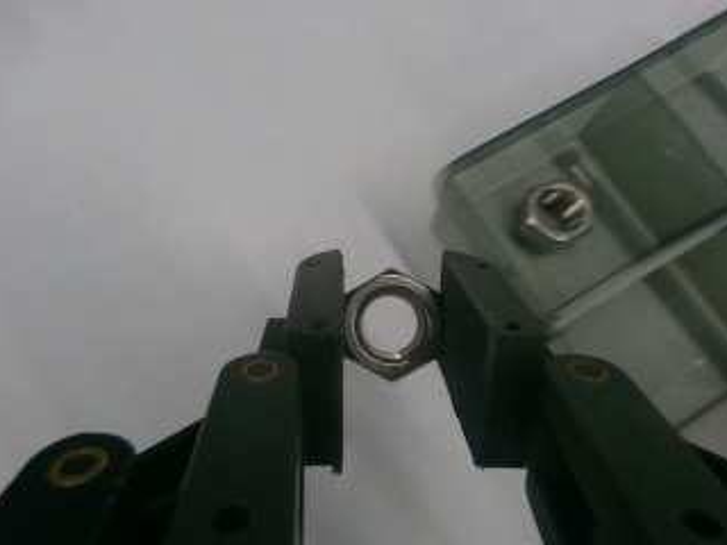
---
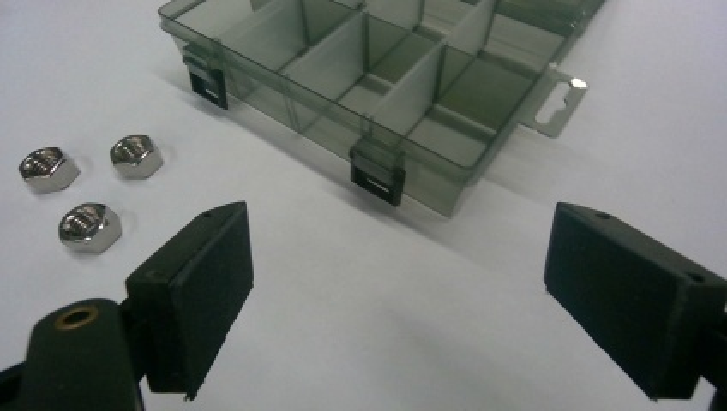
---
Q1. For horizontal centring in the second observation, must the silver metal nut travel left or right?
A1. Right.

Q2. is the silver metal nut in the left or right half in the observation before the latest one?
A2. Right.

